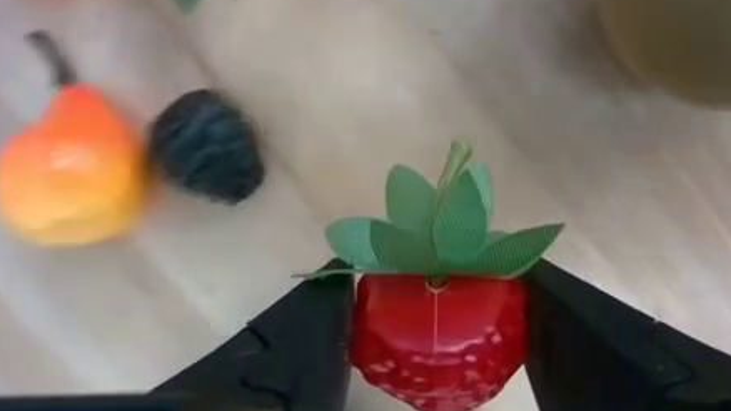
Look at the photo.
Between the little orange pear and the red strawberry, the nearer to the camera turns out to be the red strawberry.
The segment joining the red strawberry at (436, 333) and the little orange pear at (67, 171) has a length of 0.08 m.
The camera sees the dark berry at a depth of 0.12 m.
